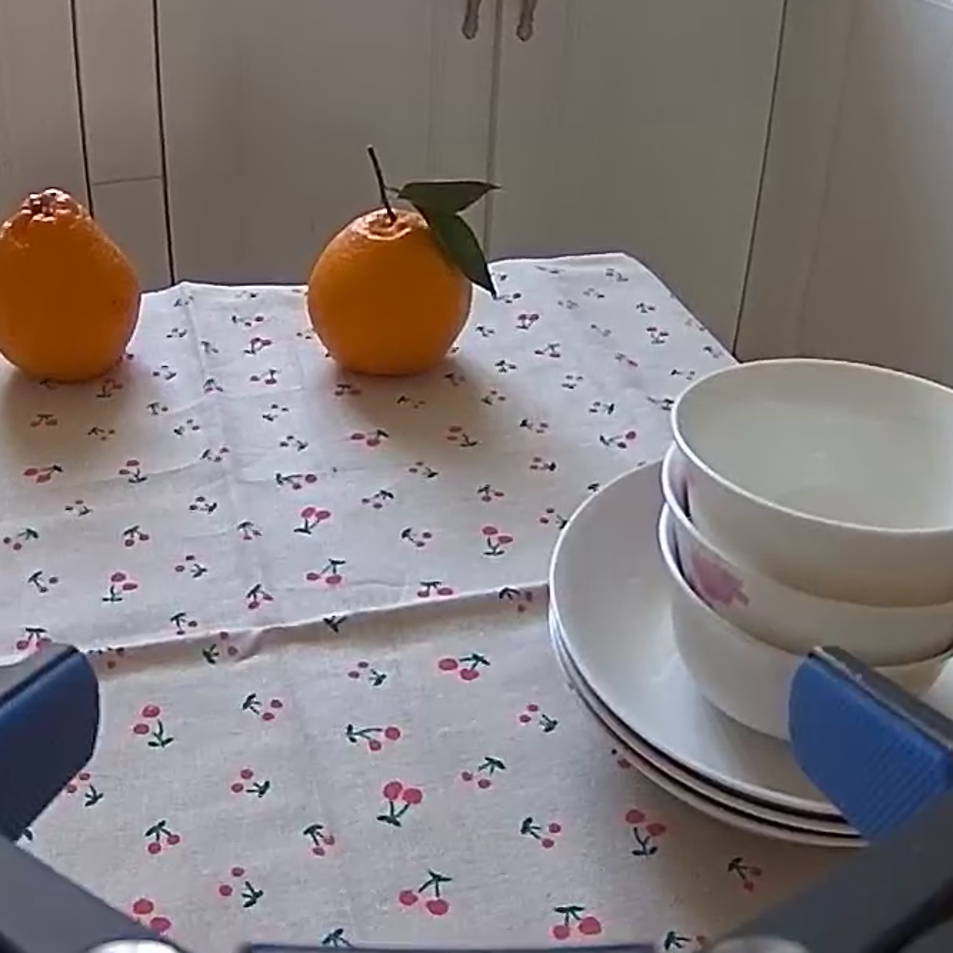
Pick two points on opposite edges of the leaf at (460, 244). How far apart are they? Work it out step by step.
Actual size ≈ 5.1 cm
Opposite edges: (436, 209), (493, 294)
Apparent size = √((493 − 436)² + (294 − 209)²) = 102 px
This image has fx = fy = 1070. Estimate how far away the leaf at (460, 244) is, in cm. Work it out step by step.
Distance from the camera = focal length × actual size / apparent size = 1070 × 5.1 / 102 = 53.5 cm
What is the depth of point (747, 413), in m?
0.321
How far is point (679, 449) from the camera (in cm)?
27.9
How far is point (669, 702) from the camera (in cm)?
32.5
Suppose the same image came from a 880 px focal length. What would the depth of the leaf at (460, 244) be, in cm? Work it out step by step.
Distance from the camera = focal length × actual size / apparent size = 880 × 5.1 / 102 = 44.0 cm
